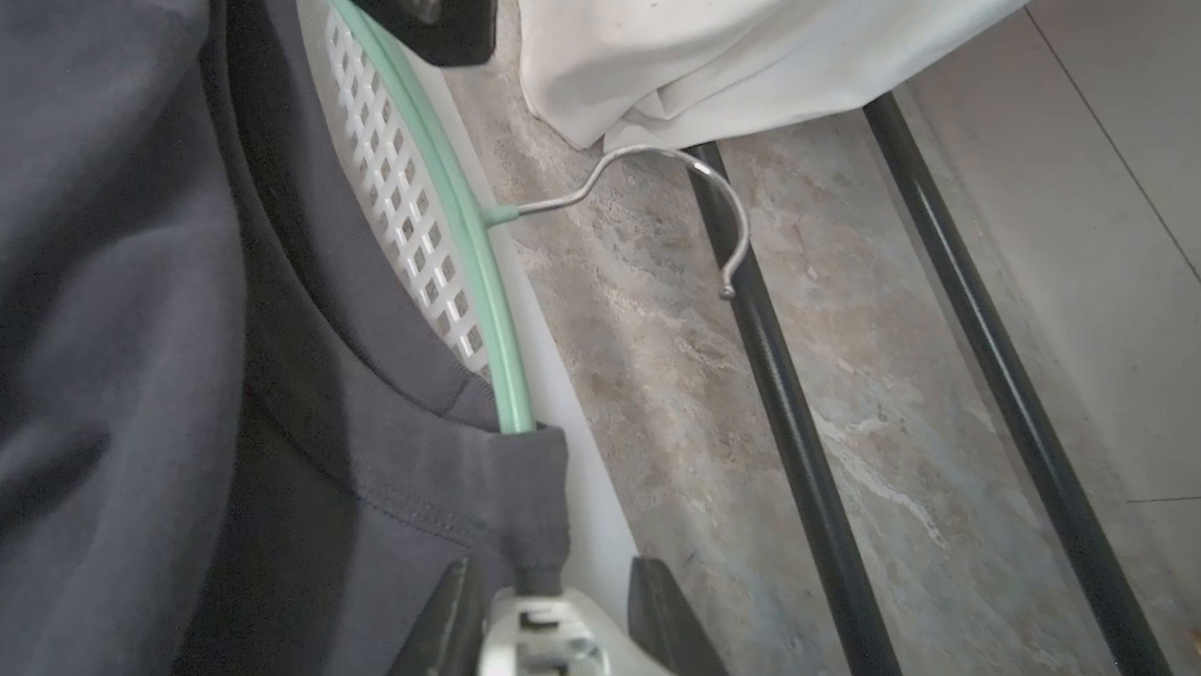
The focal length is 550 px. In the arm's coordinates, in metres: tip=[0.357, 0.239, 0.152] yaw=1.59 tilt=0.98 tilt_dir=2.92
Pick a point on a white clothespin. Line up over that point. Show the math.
White clothespin: at (556, 650)
Where the gripper would land: (556, 585)
Error right in the image ≈ -0.007 m
Error up in the image ≈ -0.007 m
Image right, in the arm's axes = (cos(yaw), sin(yaw)) = (cos(1.59), sin(1.59)) = (-0.019, 1.000)
Image up, in the arm's axes = (-sin(yaw), cos(yaw)) = (-1.000, -0.019)
Move = error right × image right + error up × image up = -0.007 × (-0.019, 1.000) + (-0.007) × (-1.000, -0.019) = (0.007, -0.007) m
Target = tip + move = (0.357, 0.239) + (0.007, -0.007) = (0.364, 0.232) m
Length of the move = √(0.007² + (-0.007)²) = 0.010 m
Lined up before moving (within 0.02 m)? 0.010 < 0.02, so yes
